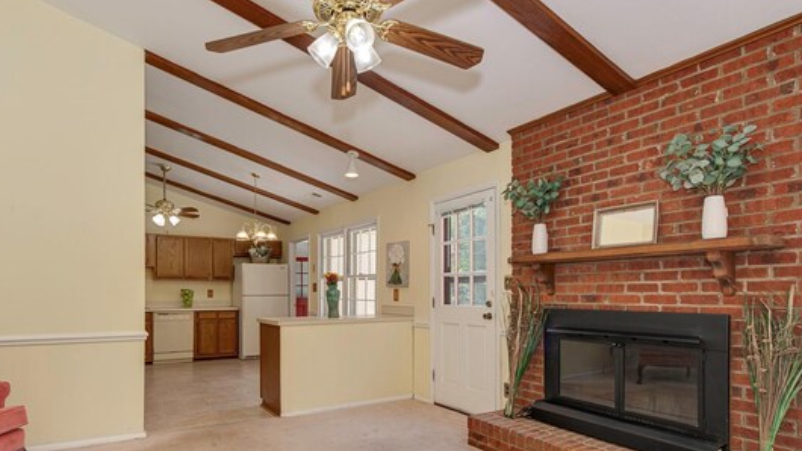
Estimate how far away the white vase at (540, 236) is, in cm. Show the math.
Endpoints: (540, 222), (539, 255)
Actual span ≈ 24.3 cm
Span in the image = √((540 - 539)² + (255 - 222)²) = 33 px
Focal length ≈ 460 px
Depth = focal length · actual span / span in the image = 460 · 24.3 / 33 = 338.7 cm
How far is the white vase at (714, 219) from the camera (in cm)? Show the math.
Endpoints: (715, 194), (715, 239)
Actual span ≈ 23.5 cm
Span in the image = 239 - 194 = 45 px
Depth = focal length · actual span / span in the image = 460 · 23.5 / 45 = 240.2 cm
